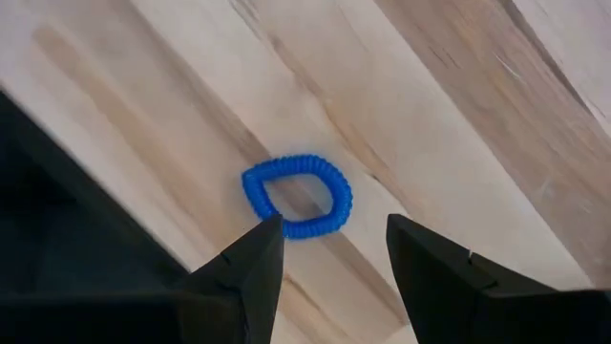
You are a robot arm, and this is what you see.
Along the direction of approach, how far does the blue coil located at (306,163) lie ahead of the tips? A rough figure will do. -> 6 centimeters
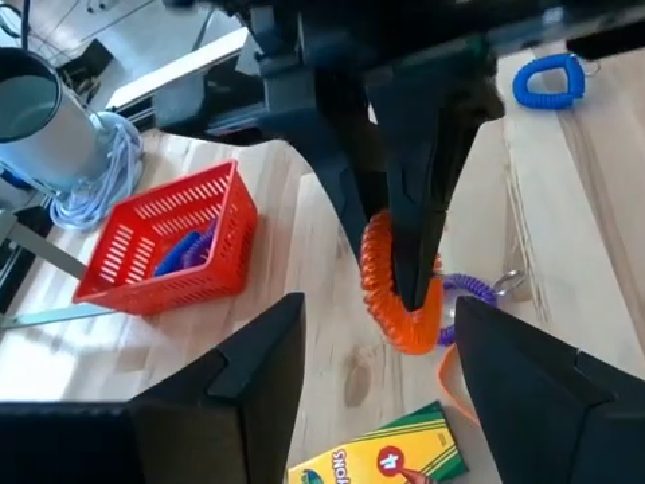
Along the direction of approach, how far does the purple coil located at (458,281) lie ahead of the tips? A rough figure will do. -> 15 centimeters
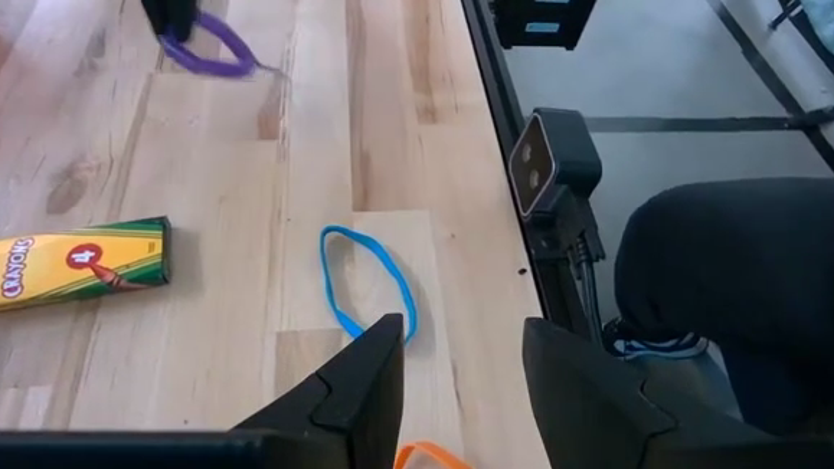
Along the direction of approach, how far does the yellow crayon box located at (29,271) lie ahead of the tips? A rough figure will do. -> 10 centimeters
